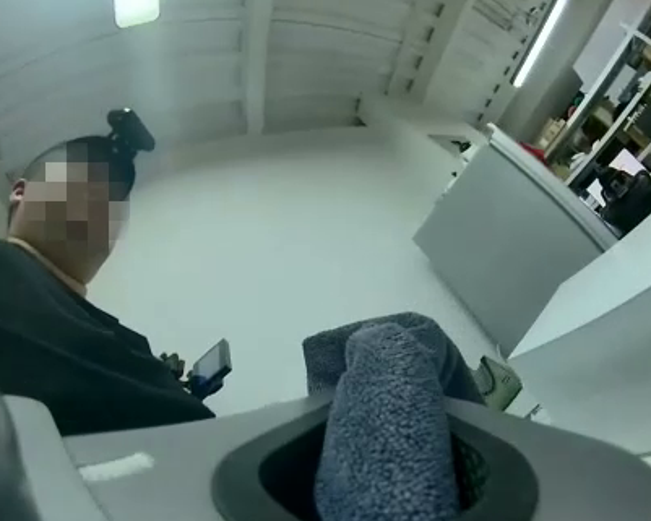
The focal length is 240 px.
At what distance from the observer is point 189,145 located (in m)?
1.421

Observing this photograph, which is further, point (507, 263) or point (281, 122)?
point (281, 122)

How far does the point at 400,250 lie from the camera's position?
1.060 m

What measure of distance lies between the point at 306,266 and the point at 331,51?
4.858 ft

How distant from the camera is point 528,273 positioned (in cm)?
57.4

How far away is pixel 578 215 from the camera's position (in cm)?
42.3

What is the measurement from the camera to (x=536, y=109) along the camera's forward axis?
2090 mm

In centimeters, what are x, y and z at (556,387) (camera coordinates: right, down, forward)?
(30.3, 17.5, 21.2)

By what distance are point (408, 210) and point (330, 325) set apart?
0.768 m

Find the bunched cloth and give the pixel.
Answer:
(385, 473)

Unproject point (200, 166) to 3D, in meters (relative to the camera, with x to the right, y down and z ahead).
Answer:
(-0.693, -0.506, 1.293)

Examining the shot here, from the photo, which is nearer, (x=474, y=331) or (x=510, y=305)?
(x=510, y=305)

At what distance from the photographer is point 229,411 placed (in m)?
0.663

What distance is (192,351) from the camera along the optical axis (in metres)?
0.757

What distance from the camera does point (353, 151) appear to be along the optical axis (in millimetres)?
1530

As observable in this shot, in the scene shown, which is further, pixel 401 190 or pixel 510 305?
pixel 401 190

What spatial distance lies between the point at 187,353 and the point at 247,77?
1.369m

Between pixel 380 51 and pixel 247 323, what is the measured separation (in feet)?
6.484
